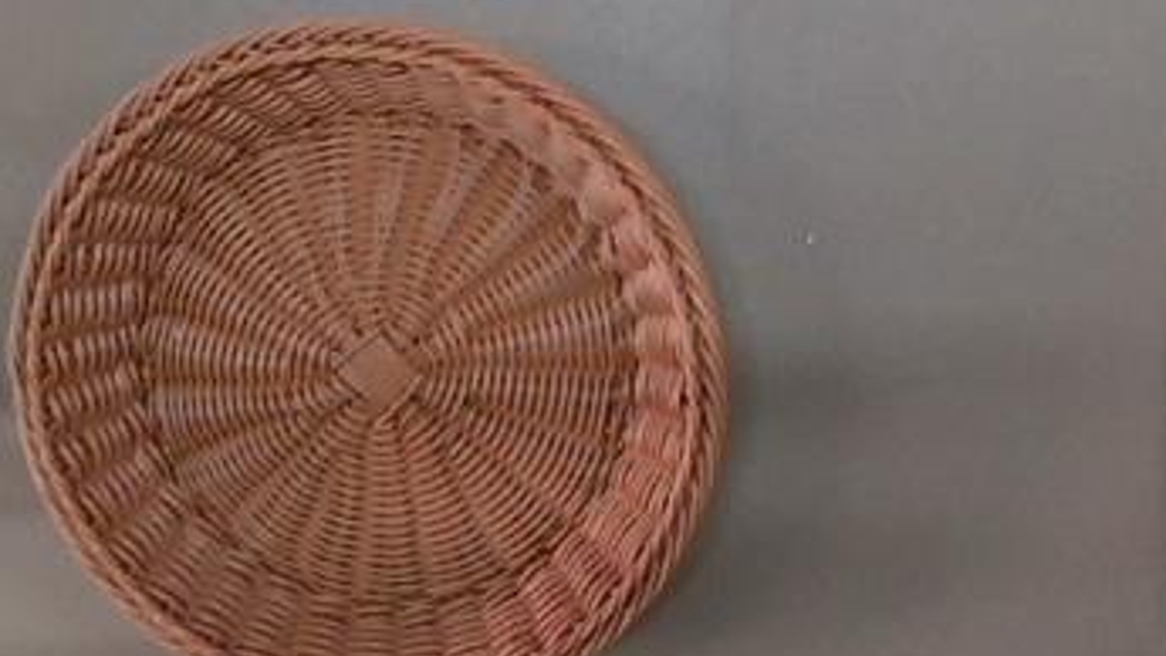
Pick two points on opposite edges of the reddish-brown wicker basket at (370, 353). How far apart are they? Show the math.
Actual size ≈ 29.1 cm
Opposite edges: (15, 371), (721, 371)
Apparent size = 721 - 15 = 706 px
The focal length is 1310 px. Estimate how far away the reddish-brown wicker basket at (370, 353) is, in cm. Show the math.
Depth = focal length * actual size / apparent size = 1310 * 29.1 / 706 = 54.0 cm
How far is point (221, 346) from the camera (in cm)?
58.1
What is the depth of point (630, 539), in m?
0.558
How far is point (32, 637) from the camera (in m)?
0.627
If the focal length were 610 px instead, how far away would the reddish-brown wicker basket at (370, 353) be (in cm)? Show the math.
Depth = focal length * actual size / apparent size = 610 * 29.1 / 706 = 25.1 cm
